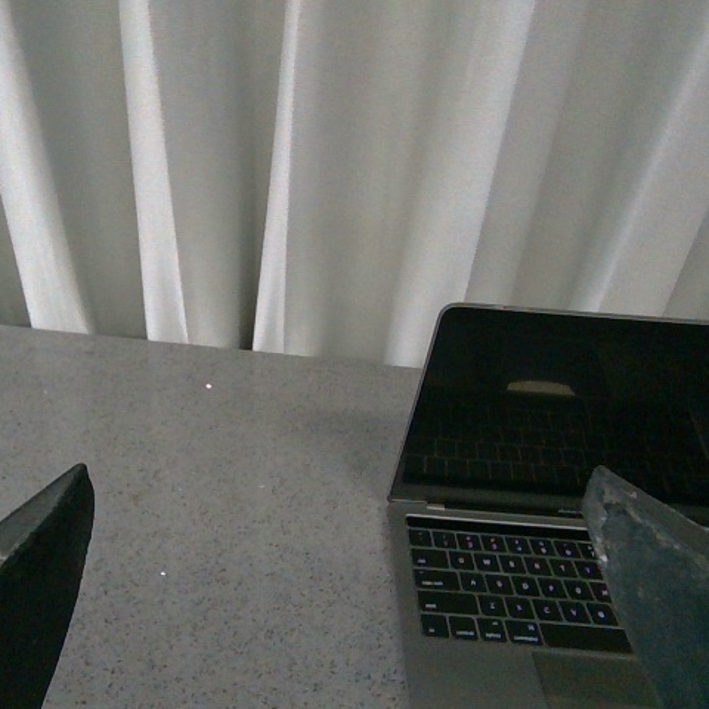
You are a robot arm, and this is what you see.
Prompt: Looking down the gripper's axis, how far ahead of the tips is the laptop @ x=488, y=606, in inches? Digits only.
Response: 7.2

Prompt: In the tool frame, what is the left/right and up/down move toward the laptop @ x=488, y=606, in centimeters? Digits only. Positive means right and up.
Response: (13.3, -27.0)

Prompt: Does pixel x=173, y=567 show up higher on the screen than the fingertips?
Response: no

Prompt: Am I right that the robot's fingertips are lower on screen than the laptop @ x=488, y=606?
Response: no

